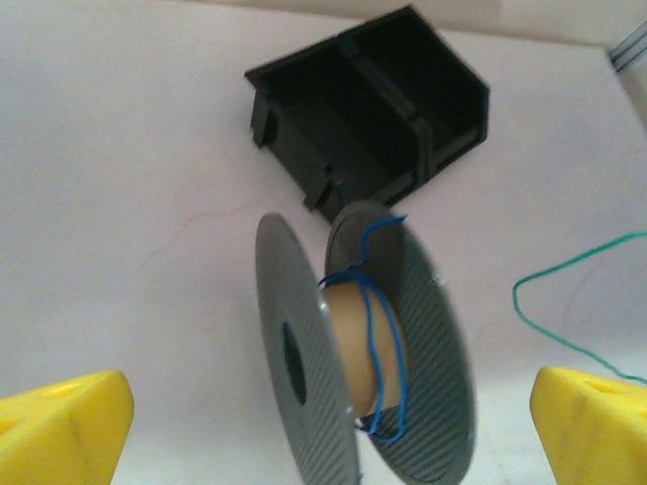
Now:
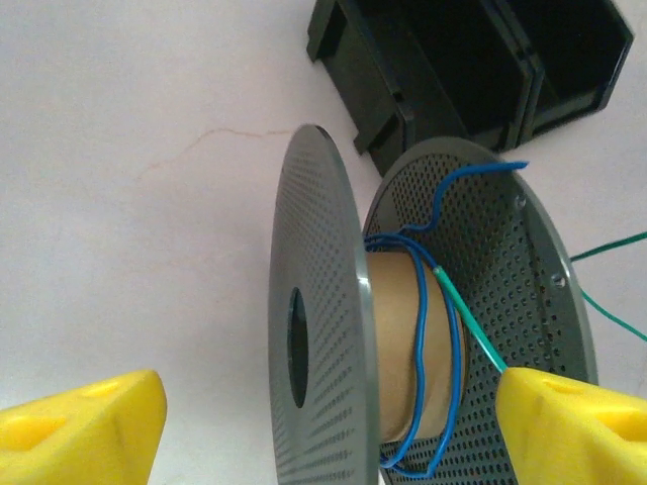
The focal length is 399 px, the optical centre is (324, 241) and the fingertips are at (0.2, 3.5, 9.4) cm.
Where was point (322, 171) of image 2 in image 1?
[285, 243]
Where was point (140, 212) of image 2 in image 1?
[148, 293]
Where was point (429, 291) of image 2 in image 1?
[372, 303]
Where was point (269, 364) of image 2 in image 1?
[273, 387]
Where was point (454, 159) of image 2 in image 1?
[370, 217]
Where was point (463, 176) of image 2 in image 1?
[374, 228]
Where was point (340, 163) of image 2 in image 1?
[295, 237]
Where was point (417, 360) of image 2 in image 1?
[372, 353]
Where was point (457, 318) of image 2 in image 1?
[393, 317]
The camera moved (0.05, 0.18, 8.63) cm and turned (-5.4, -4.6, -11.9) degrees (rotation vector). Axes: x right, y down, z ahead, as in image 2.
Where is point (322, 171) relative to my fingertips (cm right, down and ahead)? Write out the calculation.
Match in image 1: (285, 243)
Lens distortion: small
Without the rotation = (285, 243) rotated by (5.4, 4.6, 11.9) degrees = (321, 201)
Parallax in y = 201 - 171 = 30 px
Pixels from centre = 201 - 241 = -40 px
Depth = (focal length × move down - pixels from centre × move ahead) / parallax = (399 × 0.18 - (-40) × 8.63) / 30 = (71.82 - (-345.2)) / 30 = 417.02 / 30 = 13.9 cm
Right of the camera = (x - centre x) × depth / focal length = (322 - 324) × 13.9 / 399 = -0.1 cm
Down from the camera = (y - centre y) × depth / focal length = (171 - 241) × 13.9 / 399 = -2.4 cm
Offset = (right, down, depth) - fingertips = (-0.1, -2.4, 13.9) - (0.2, 3.5, 9.4) = (-0.3, -5.9, 4.5) cm
Between the fingers? no
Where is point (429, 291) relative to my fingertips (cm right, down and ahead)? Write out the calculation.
Match in image 1: (372, 303)
Lens distortion: small
Without the rotation = (372, 303) rotated by (5.4, 4.6, 11.9) degrees = (394, 278)
Parallax in x = 394 - 429 = -35 px
Pixels from centre = 394 - 324 = 70 px
Depth = (focal length × move right - pixels from centre × move ahead) / parallax = (399 × 0.05 - 70 × 8.63) / (-35) = (19.95 - 604.1) / (-35) = -584.15 / (-35) = 16.7 cm
Right of the camera = (x - centre x) × depth / focal length = (429 - 324) × 16.7 / 399 = 4.4 cm
Down from the camera = (y - centre y) × depth / focal length = (291 - 241) × 16.7 / 399 = 2.1 cm
Offset = (right, down, depth) - fingertips = (4.4, 2.1, 16.7) - (0.2, 3.5, 9.4) = (4.2, -1.4, 7.3) cm
Between the fingers? no
